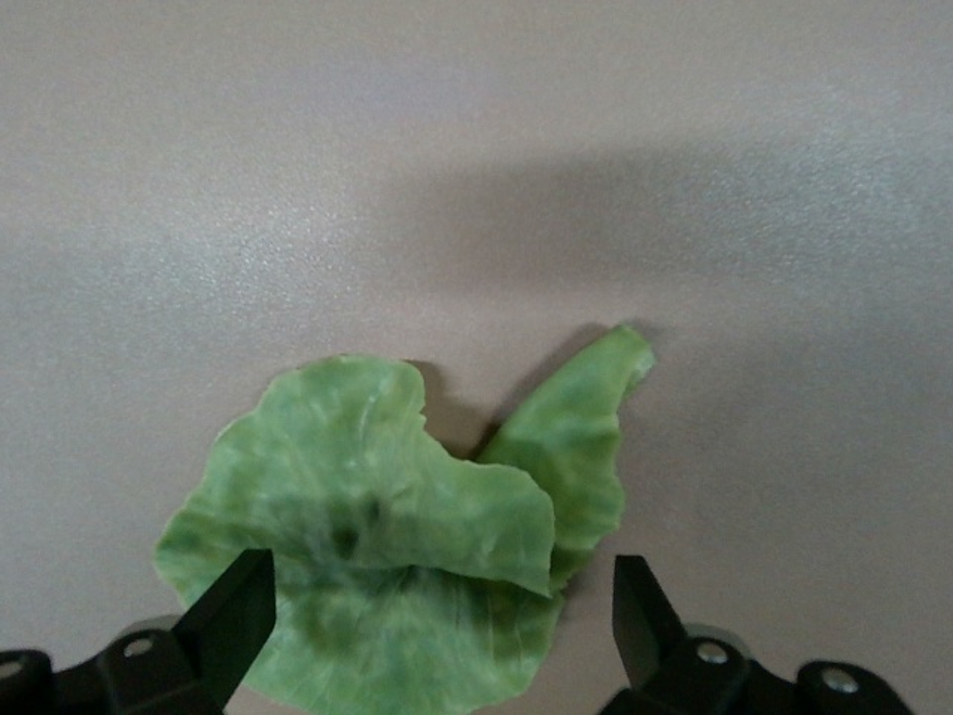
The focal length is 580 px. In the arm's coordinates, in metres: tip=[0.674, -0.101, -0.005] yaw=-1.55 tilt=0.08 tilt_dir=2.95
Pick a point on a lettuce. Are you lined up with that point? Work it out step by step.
Lettuce: pixel (386, 551)
Going straight down, the gripper lands at: (444, 582)
Gap right in the image ~ -0.015 m
Gap up in the image ~ 0.016 m
Image right, in the arm's axes = (cos(yaw), sin(yaw)) = (cos(-1.55), sin(-1.55)) = (0.021, -1.000)
Image up, in the arm's axes = (-sin(yaw), cos(yaw)) = (1.000, 0.021)
Move = gap right * image right + gap up * image up = -0.015 * (0.021, -1.000) + 0.016 * (1.000, 0.021) = (0.016, 0.015) m
Goal = tip + move = (0.674, -0.101) + (0.016, 0.015) = (0.690, -0.086) m
Distance to move = sqrt(0.016**2 + 0.015**2) = 0.022 m
Lined up (within 0.02 m)? 0.022 >= 0.02, so no
